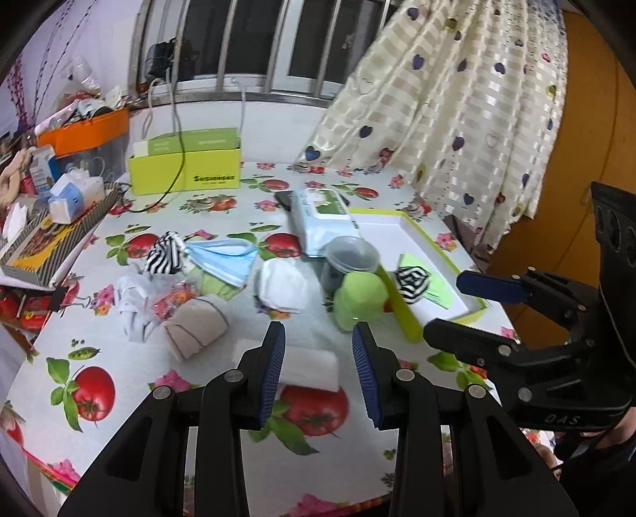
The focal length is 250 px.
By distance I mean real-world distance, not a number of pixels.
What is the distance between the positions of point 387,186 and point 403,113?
23.0cm

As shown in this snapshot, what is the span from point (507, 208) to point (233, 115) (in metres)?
1.060

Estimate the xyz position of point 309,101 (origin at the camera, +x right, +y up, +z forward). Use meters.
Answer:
(-0.018, 0.468, 0.578)

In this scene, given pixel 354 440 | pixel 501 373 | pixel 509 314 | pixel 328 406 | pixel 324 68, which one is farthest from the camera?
pixel 509 314

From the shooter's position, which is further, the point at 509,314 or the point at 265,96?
the point at 509,314

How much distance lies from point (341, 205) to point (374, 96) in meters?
0.404

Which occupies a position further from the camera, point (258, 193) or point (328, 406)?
point (258, 193)

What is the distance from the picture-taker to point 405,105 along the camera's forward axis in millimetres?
551

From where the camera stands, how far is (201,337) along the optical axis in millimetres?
211

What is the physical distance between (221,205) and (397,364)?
46.3cm

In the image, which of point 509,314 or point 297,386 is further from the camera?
point 509,314

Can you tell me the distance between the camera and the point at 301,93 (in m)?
0.600

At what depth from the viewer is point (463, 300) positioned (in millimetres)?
358

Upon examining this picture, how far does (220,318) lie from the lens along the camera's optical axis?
228 millimetres

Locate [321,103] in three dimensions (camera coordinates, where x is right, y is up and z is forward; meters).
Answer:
(0.015, 0.467, 0.586)

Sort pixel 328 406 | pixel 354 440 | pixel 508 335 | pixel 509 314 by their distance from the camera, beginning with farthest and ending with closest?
pixel 509 314
pixel 508 335
pixel 328 406
pixel 354 440

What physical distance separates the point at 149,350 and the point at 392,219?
497 millimetres

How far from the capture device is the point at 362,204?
57.5cm

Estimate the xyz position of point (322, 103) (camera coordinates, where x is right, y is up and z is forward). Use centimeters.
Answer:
(1.7, 46.7, 58.7)

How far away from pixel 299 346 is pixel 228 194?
1.262 ft

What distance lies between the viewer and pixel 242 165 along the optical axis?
64.2cm

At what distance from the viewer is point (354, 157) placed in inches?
27.14

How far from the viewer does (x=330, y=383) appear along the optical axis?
0.703 feet
